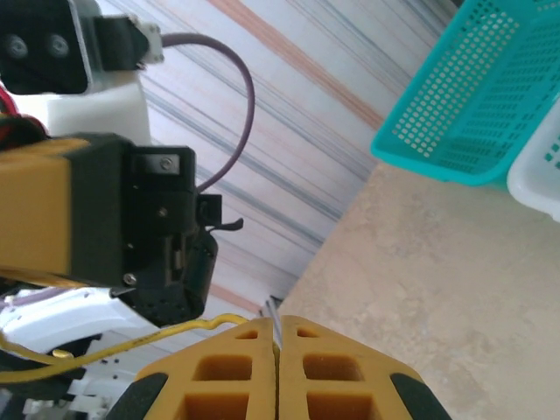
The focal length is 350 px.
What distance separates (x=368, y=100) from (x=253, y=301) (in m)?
0.539

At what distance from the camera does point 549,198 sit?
0.286m

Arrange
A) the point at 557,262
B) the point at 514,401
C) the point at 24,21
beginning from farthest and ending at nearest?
1. the point at 557,262
2. the point at 514,401
3. the point at 24,21

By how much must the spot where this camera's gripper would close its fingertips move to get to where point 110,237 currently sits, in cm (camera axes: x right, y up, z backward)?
(-6.3, 2.3, -3.3)

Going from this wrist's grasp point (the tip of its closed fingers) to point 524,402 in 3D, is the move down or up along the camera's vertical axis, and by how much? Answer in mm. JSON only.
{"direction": "down", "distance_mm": 149}

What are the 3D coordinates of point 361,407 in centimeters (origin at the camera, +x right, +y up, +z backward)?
(1.5, -3.5, -6.0)

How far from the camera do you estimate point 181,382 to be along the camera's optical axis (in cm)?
6.1

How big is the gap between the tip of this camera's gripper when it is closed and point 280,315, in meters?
0.700

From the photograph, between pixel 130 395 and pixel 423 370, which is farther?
pixel 423 370

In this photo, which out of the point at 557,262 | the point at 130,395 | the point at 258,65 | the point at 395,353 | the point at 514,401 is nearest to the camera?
the point at 130,395

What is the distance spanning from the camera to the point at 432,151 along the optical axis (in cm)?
57.6

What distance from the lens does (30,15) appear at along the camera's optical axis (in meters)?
0.140

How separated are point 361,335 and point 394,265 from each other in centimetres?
12.0

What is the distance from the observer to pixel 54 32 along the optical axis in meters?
0.142

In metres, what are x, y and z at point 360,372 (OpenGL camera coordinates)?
(0.016, -0.031, -0.065)

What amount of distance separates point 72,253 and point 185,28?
637 millimetres

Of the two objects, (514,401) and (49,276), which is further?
(514,401)

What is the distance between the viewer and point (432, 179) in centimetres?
56.5

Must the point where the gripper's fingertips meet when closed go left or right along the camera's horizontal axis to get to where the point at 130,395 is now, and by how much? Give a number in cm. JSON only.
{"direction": "left", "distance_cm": 2.5}

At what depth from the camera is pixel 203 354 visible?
71 mm

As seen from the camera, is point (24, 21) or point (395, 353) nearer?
point (24, 21)

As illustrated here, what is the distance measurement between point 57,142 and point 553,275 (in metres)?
0.440

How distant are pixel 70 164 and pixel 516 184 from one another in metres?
0.353

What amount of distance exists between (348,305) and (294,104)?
1.356 feet

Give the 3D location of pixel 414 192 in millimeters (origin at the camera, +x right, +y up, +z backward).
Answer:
(234, 26, -589)

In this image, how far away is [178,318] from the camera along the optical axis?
0.899 feet

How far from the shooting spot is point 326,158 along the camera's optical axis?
0.771 meters
